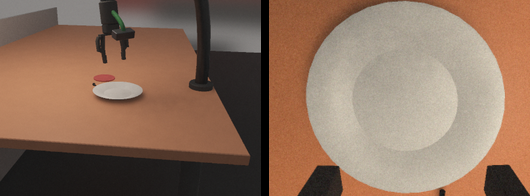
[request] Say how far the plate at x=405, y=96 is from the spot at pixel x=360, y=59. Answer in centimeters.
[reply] 5.3 centimeters
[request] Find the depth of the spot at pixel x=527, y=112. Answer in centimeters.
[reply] 20.6 centimeters
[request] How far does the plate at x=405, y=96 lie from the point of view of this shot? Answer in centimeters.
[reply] 20.9 centimeters
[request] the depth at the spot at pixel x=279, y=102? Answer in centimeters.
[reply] 22.8 centimeters
